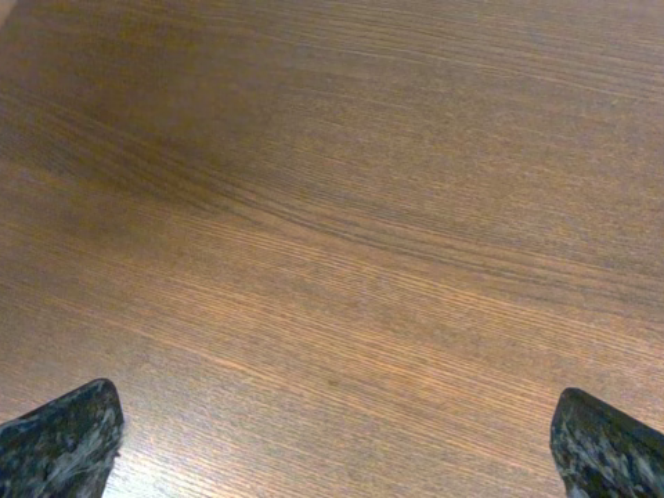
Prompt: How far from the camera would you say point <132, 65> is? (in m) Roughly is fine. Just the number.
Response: 0.42

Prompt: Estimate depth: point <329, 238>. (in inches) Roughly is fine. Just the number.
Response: 13

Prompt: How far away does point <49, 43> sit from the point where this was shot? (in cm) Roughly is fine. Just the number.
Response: 45

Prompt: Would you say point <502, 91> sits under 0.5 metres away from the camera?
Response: yes

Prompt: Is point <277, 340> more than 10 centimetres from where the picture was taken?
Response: yes

